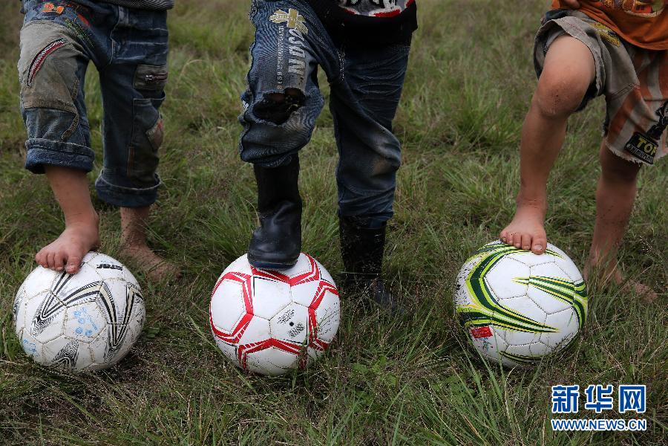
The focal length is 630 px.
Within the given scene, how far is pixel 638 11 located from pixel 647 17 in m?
0.04

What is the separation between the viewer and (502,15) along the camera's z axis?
5.88m

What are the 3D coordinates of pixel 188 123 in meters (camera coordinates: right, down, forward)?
(-0.99, -0.67, 4.26)

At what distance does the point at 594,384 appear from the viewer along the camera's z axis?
2.02 meters

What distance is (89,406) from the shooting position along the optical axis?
2113 mm

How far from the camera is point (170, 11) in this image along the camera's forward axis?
6324mm

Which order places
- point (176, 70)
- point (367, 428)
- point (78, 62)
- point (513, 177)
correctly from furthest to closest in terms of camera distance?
point (176, 70) > point (513, 177) > point (78, 62) > point (367, 428)

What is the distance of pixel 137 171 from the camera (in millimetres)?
2818

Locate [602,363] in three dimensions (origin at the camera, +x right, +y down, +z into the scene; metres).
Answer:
(0.92, 0.48, 2.14)

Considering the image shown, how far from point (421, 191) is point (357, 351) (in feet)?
4.50

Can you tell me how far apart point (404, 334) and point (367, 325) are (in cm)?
16

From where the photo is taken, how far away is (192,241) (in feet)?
9.81

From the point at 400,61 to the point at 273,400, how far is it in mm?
1275

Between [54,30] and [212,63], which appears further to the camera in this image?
[212,63]

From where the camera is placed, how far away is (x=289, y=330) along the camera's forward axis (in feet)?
6.83

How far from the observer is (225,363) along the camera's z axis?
221cm

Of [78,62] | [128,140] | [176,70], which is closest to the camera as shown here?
[78,62]

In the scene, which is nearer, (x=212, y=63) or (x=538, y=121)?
(x=538, y=121)

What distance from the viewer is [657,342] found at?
7.02 feet

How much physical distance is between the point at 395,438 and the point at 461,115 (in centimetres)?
269

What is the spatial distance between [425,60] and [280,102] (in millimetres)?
3303

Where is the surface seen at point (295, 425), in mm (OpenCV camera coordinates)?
(-122, 636, 1969)

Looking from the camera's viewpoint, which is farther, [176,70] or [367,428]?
[176,70]
